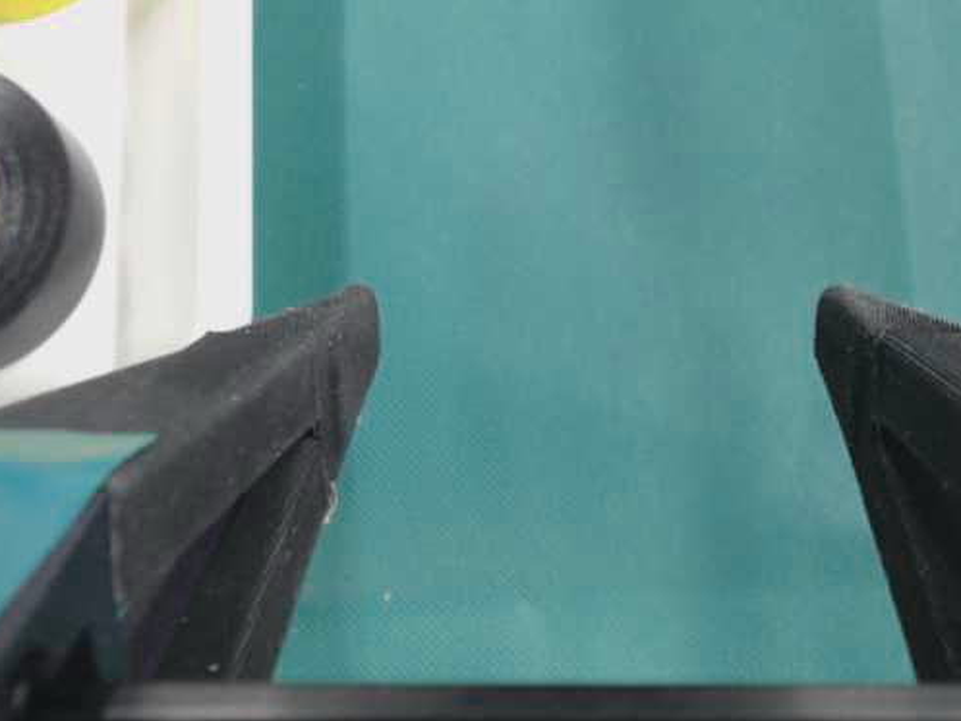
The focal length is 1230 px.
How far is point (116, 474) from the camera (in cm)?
9.8
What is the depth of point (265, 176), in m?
0.287
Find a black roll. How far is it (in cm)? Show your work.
Location: (28, 277)
Endpoints: (30, 99), (30, 350)
Apparent span = 350 − 99 = 251 px
Actual span ≈ 5.6 cm
Depth = focal length × actual span / apparent span = 1230 × 5.6 / 251 = 27.4 cm
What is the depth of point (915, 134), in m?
0.288
